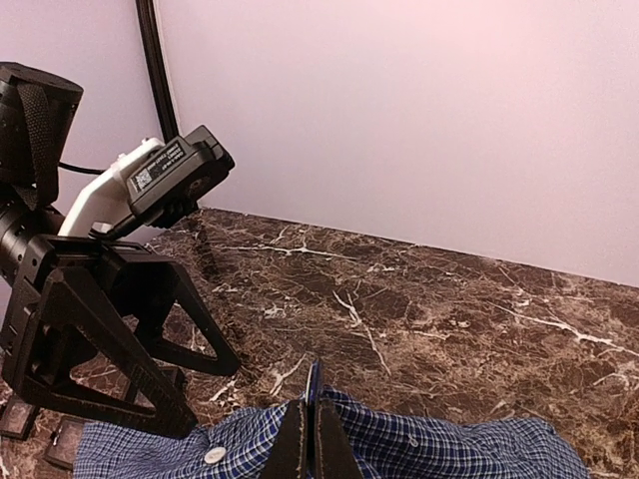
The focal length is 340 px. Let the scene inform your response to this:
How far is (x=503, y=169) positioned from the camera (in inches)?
17.62

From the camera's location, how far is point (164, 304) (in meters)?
0.186

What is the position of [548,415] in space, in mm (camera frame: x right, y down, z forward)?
(253, 186, 269)

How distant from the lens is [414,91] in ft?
1.522

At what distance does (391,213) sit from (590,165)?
0.343 meters

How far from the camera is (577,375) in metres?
0.297

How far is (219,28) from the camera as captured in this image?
574 millimetres

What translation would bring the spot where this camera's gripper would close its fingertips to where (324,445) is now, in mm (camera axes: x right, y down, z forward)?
(3, -6, -26)

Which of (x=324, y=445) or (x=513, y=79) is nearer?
(x=324, y=445)

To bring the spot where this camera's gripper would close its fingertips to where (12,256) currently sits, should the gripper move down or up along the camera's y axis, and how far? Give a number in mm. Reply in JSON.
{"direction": "up", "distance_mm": 43}

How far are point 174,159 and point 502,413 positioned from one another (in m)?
0.370

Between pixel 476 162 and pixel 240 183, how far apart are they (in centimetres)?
48.9

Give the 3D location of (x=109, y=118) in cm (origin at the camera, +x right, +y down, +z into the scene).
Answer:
(-43.9, -26.6, 62.6)

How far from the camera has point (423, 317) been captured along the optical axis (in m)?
0.429

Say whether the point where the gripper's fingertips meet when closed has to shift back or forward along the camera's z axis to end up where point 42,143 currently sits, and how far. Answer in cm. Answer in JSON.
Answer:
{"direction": "forward", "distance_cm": 4.6}

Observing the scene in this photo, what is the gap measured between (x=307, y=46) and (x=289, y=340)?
463mm

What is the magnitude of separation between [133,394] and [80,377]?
10.8cm

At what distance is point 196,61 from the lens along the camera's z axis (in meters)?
0.640

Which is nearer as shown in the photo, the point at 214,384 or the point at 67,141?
the point at 214,384

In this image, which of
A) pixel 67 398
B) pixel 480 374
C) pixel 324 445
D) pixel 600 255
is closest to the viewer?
pixel 324 445

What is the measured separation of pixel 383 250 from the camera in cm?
57.5

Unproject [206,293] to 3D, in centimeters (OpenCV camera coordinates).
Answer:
(-16.8, 8.6, 52.8)

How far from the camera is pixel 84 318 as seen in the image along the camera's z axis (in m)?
0.106

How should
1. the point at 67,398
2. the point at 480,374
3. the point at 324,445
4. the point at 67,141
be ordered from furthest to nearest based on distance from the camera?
the point at 67,141 > the point at 480,374 > the point at 67,398 > the point at 324,445

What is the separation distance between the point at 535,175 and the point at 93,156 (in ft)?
2.679

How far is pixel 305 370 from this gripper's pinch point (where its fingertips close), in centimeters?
30.5

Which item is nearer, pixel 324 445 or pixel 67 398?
pixel 324 445
